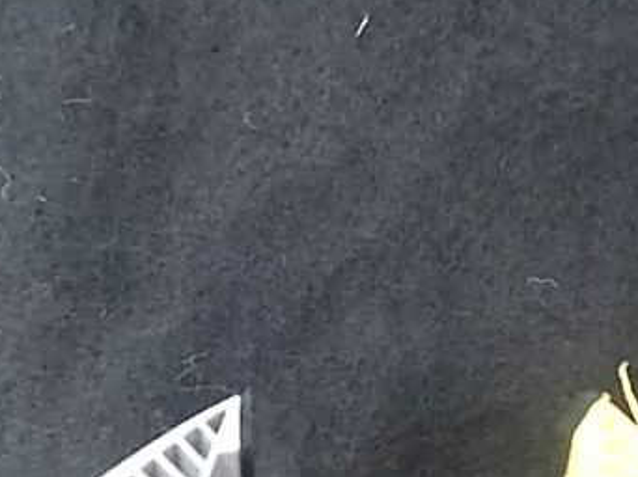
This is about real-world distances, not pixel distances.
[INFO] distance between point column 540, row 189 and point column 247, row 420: 62 millimeters.
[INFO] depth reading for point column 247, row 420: 128 millimeters.
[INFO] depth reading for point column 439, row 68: 147 millimeters.
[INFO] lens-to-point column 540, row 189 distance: 143 millimeters.
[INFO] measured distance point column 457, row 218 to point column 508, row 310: 17 millimeters.
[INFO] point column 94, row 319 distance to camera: 141 millimeters.
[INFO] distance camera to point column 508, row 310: 140 millimeters.
